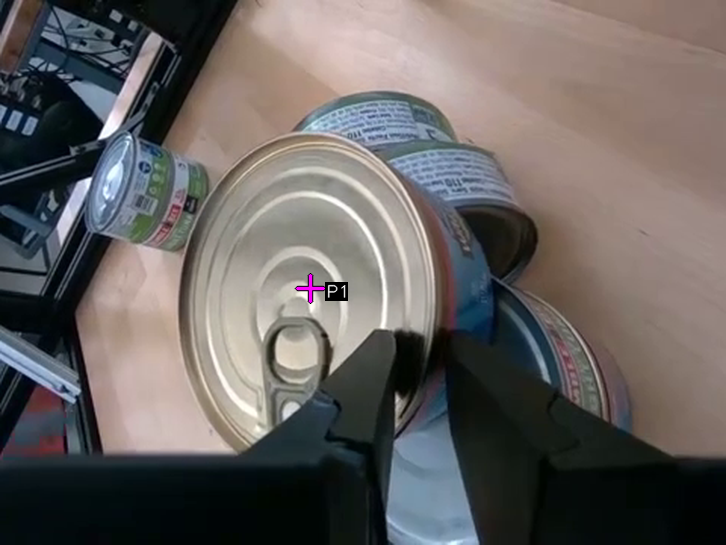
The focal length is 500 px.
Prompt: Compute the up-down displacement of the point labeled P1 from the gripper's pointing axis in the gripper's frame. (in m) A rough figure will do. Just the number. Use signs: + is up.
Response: +0.01

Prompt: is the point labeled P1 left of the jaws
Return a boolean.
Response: True

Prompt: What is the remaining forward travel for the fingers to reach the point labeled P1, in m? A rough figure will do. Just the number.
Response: 0.02

